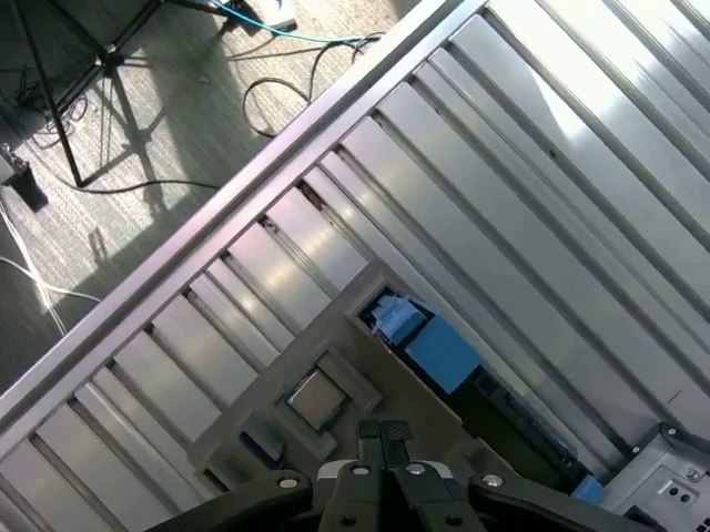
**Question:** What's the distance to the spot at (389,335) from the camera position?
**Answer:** about 175mm

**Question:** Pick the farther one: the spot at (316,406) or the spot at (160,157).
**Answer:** the spot at (160,157)

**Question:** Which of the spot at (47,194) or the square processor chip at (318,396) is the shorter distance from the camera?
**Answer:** the square processor chip at (318,396)

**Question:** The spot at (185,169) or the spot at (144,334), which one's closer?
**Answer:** the spot at (144,334)

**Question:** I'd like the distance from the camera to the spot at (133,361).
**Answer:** about 333mm

